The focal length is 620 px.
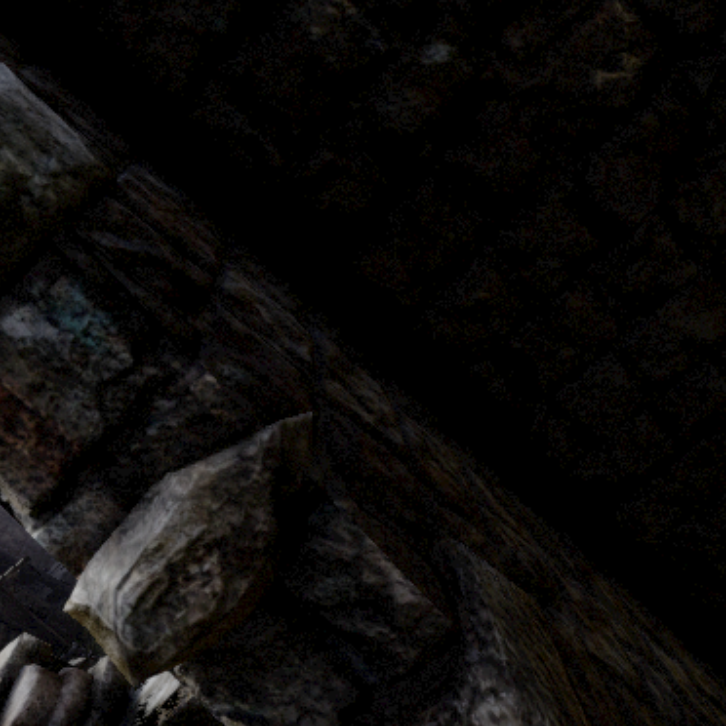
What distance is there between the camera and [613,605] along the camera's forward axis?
326 cm

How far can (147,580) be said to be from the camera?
1475 millimetres

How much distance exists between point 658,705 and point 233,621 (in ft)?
6.61

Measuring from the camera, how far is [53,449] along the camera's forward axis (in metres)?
1.74

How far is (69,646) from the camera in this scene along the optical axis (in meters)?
21.9

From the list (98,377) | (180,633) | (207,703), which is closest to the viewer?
(180,633)

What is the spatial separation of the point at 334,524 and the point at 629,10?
2558 mm

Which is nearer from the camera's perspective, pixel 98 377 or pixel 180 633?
pixel 180 633

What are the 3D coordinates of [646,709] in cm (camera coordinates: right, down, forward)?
(111, 136, 240)

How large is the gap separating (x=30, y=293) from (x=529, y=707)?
1.68m

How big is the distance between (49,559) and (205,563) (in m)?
40.8

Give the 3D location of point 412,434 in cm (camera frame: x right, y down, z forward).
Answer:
(22, 32, 270)

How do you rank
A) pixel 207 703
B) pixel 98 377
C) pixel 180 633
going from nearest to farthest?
pixel 180 633
pixel 98 377
pixel 207 703

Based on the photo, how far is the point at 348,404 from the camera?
2.32m

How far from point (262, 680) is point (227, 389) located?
84 cm

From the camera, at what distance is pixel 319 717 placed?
1763 mm

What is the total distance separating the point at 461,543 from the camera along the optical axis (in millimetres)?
2052

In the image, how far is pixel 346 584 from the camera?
1.68m

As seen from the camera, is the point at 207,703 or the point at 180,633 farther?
the point at 207,703

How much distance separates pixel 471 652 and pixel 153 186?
199 cm

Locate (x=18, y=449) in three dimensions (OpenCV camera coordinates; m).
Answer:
(-0.95, 0.25, 1.76)

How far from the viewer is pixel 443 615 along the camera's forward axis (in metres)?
1.65
